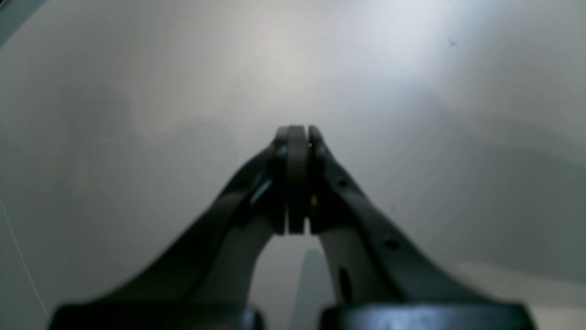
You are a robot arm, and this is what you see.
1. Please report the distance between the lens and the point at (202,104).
20.5 centimetres
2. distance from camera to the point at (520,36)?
19.3 centimetres
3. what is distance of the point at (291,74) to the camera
20.3 centimetres
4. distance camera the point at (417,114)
18.8 centimetres
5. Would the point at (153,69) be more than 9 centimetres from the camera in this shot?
Yes
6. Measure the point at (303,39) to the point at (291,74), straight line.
3.3 centimetres
